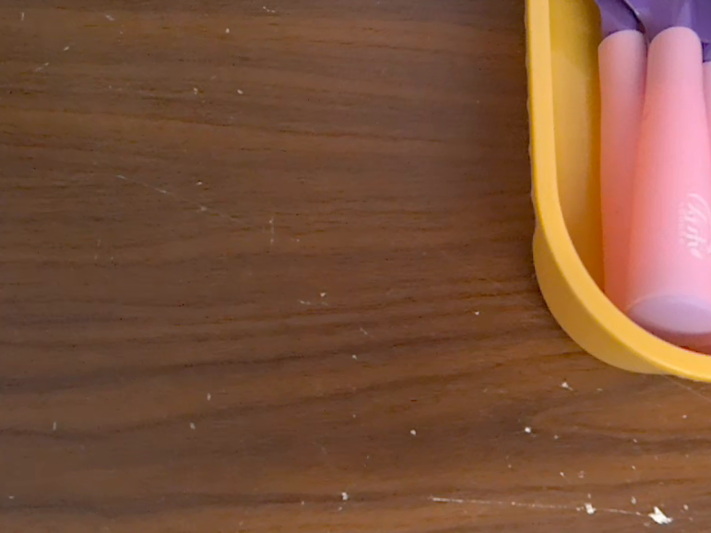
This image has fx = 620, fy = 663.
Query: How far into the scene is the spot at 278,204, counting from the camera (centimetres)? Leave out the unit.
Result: 23.1
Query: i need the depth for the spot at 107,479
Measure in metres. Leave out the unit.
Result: 0.214
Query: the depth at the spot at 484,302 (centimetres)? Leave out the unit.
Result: 21.5
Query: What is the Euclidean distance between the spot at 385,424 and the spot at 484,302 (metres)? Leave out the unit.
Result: 0.053
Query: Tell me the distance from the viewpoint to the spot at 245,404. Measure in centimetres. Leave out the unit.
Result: 21.5
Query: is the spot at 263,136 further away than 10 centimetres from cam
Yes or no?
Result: yes
